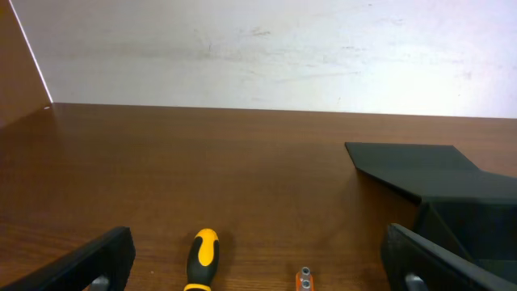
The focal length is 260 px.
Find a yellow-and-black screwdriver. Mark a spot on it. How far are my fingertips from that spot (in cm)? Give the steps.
Where the fingertips would meet: pixel (256, 239), depth ≈ 9.5 cm
Yellow-and-black screwdriver: pixel (203, 255), depth ≈ 24.8 cm
Forward = object depth − fingertip depth = 24.8 − 9.5 = 15.3 cm
Right of the fingertips ≈ -5.2 cm
Down from the fingertips ≈ 7.0 cm
Total distance = √(forward² + right² + down²) = √(15.3² + (-5.2)² + 7.0²) = 17.6 cm
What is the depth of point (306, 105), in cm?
61.7
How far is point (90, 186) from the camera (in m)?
0.379
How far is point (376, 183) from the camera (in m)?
0.395
